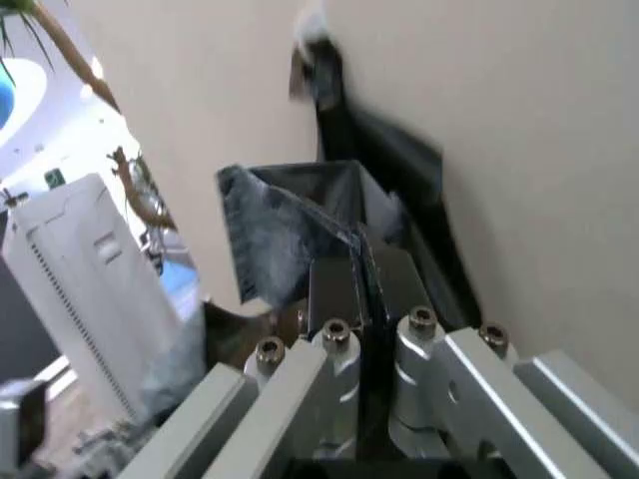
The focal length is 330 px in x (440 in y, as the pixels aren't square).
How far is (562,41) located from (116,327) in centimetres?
133.4

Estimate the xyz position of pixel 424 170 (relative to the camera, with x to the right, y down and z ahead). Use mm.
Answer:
(123, -62, 365)

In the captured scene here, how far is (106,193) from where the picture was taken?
1.21m

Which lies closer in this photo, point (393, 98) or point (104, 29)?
point (393, 98)

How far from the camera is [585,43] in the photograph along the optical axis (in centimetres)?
30.1

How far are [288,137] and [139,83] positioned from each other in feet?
1.21

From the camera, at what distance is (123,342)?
1.17 m

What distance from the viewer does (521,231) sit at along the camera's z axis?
0.39 meters

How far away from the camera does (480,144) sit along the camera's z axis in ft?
1.25

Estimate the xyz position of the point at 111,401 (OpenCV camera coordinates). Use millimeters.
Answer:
(-755, 440, 1182)

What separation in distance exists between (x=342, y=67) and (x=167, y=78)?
37.1cm

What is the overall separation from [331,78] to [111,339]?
3.682ft

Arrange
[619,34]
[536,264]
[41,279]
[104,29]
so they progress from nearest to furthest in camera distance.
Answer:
[619,34] → [536,264] → [104,29] → [41,279]

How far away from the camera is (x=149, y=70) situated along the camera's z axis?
631 mm

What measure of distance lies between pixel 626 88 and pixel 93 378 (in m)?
1.47

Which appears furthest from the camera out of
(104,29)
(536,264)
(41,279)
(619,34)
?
(41,279)

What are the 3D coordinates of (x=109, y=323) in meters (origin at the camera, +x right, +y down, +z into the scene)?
(-0.734, 0.216, 1.140)

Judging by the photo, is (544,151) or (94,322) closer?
(544,151)

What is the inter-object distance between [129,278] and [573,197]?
132.3 cm

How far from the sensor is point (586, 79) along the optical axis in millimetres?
310

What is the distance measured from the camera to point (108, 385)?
114.4 centimetres

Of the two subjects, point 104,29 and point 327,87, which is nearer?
point 327,87

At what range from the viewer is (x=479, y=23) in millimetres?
339
